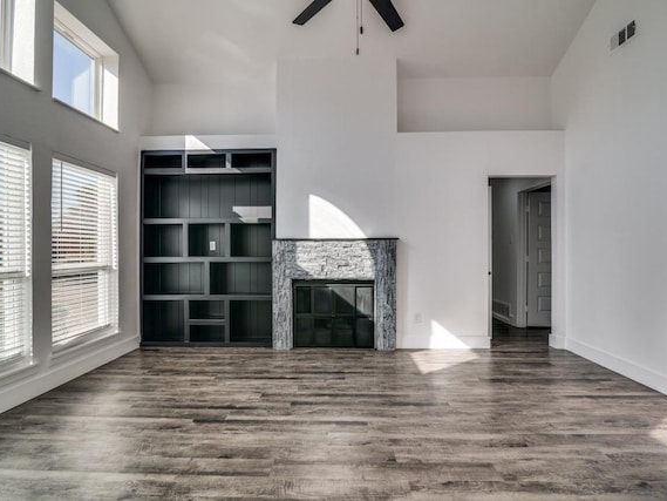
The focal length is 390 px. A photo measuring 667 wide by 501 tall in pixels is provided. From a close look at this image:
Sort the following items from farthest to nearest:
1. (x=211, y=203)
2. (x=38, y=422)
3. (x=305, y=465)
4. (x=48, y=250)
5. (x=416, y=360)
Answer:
(x=211, y=203)
(x=416, y=360)
(x=48, y=250)
(x=38, y=422)
(x=305, y=465)

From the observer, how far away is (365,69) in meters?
4.90

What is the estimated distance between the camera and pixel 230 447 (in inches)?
96.7

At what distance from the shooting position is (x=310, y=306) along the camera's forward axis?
16.2 feet

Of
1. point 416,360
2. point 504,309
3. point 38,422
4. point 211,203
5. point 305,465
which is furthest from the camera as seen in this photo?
point 504,309

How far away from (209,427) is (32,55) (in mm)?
3350

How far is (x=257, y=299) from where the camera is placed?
4906 millimetres

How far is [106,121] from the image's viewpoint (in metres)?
4.52

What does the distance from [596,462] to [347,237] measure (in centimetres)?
323

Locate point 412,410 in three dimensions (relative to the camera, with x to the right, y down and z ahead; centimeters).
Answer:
(60, 122, 302)

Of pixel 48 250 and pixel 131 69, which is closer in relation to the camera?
pixel 48 250

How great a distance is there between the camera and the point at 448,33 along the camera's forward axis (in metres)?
4.59

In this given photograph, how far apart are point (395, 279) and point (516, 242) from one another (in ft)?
8.36

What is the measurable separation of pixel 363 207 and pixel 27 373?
12.1 feet

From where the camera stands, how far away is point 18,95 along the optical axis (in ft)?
10.3

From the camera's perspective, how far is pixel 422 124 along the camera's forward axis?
525 centimetres

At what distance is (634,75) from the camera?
3.70 metres

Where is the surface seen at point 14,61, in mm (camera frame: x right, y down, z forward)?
(-2648, -1567, 3260)

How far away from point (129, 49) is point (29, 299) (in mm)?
3184

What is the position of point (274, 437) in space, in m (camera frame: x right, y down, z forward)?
(-0.39, 1.23, 2.59)

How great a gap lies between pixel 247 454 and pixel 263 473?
23 centimetres

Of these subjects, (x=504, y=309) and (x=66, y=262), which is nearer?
(x=66, y=262)
